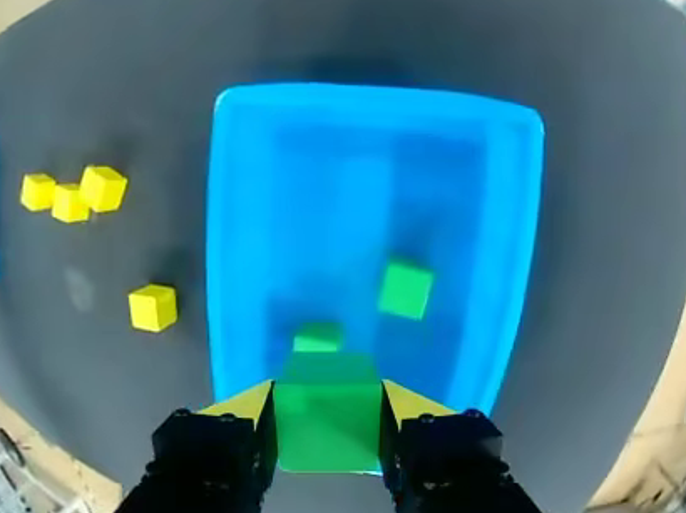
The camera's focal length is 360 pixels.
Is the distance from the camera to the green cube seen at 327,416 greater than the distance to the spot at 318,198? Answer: no
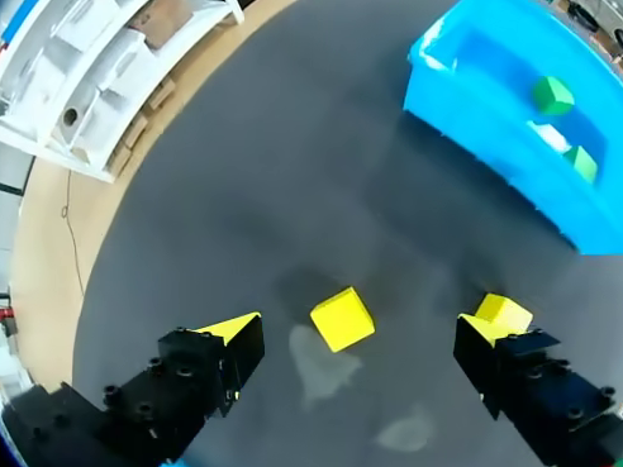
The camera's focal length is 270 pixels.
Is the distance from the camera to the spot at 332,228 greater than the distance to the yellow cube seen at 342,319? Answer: yes
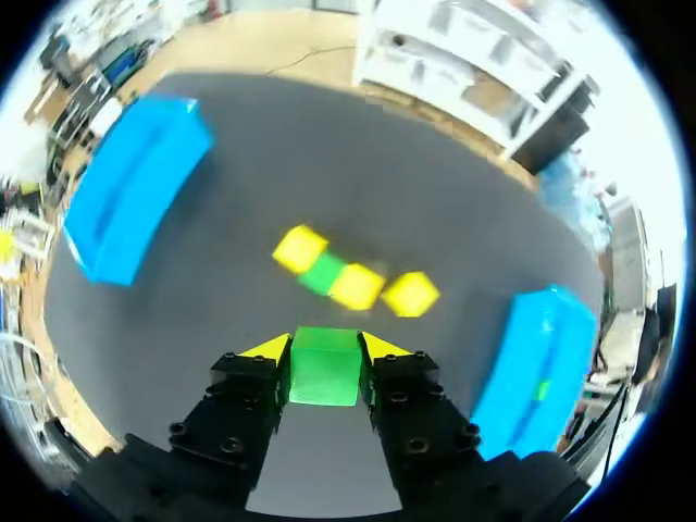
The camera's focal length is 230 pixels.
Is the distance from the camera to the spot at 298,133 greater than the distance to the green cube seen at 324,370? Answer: yes
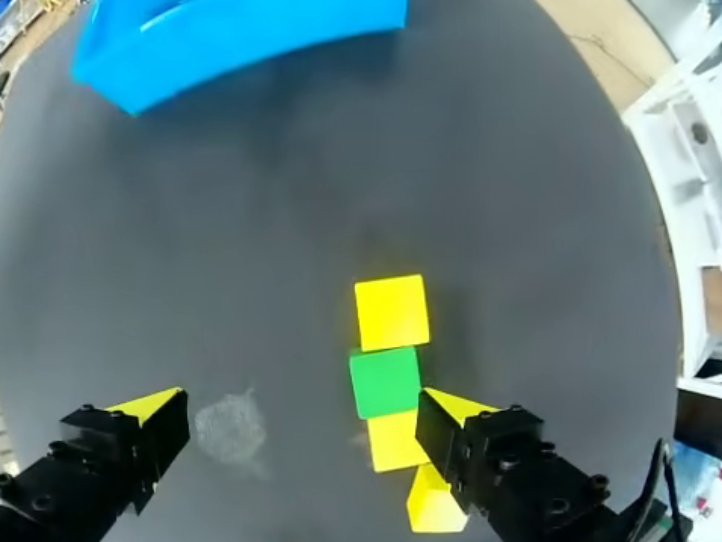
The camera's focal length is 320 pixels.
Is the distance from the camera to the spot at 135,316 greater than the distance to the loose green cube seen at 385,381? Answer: yes
